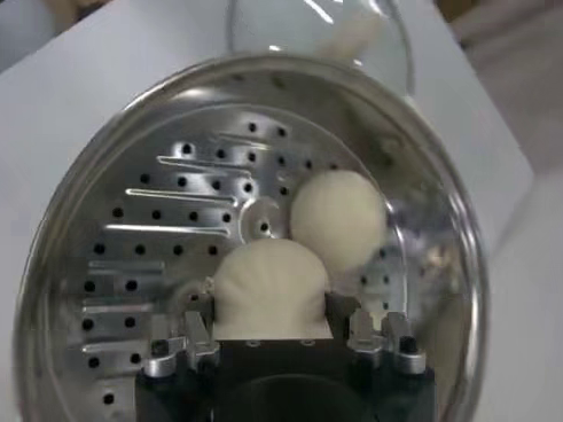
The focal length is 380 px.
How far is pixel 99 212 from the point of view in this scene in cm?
22.8

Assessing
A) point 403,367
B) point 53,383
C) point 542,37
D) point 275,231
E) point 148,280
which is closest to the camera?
point 403,367

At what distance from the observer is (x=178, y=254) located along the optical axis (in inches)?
10.00

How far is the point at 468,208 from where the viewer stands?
0.283 metres

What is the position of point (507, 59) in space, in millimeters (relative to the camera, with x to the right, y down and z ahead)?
(681, -459, 1194)

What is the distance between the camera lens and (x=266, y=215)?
0.287m

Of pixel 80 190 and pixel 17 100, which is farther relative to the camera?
pixel 17 100

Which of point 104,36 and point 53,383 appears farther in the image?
point 104,36

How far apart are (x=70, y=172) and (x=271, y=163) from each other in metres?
0.158

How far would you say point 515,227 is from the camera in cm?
65.5

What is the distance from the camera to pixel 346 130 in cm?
30.7

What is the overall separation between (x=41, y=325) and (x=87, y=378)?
0.209ft

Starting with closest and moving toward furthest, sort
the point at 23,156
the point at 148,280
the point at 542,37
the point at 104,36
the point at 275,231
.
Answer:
the point at 148,280
the point at 275,231
the point at 23,156
the point at 104,36
the point at 542,37

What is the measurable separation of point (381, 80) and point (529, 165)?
345 millimetres

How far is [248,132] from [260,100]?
26 mm

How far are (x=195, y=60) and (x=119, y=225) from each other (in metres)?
0.263

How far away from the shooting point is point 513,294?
1.839ft

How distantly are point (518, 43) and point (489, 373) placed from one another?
1030 millimetres

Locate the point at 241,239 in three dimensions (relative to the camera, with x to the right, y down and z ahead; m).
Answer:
(-0.030, 0.020, 0.274)

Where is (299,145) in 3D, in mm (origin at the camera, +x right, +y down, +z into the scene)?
(14, -53, 306)

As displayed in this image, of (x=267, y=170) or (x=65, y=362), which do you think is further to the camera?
(x=267, y=170)

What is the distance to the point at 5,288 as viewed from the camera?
1.046 feet

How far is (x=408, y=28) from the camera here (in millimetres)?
587
